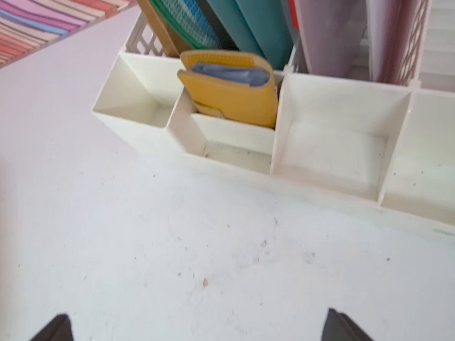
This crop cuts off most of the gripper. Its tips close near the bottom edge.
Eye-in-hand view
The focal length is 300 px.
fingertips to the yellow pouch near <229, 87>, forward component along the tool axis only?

About 15.0 centimetres.

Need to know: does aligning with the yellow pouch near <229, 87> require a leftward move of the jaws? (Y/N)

N.

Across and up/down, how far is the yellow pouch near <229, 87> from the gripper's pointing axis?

Right by 1.5 centimetres and up by 3.5 centimetres.

